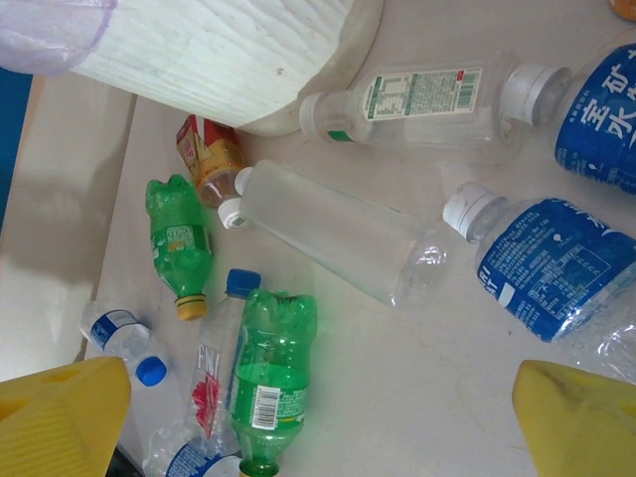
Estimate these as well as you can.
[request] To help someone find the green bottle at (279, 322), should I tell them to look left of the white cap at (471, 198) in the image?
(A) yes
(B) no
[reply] A
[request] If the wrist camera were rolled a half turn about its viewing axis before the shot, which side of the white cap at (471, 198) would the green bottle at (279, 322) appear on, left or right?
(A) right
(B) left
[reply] A
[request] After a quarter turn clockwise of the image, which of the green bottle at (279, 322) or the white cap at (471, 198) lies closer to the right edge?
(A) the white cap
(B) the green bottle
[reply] A
